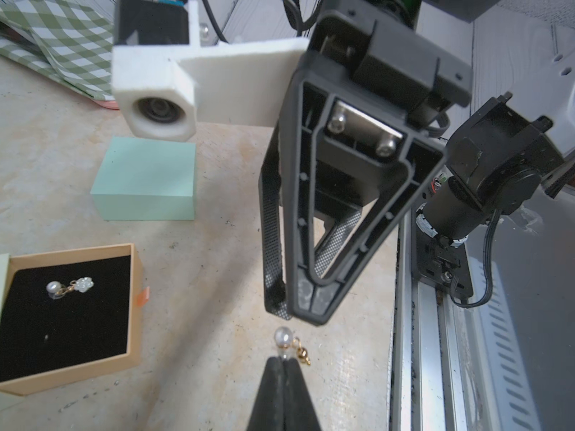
Q1. Work out how far the spot at (300, 215) is from the spot at (224, 48). Use centimeters.
A1. 7.7 cm

Q2. Distance of the spot at (96, 38) from camera < 80 cm? Write 1 for yes and 0 for no.
A2. 1

Q3. Now find how far the spot at (231, 412) is from the spot at (399, 47). Use centimeters.
A3. 22.0 cm

Q4. how much further is the spot at (218, 211) than the spot at (231, 412) from the cam
Use centimeters.
A4. 11.8 cm

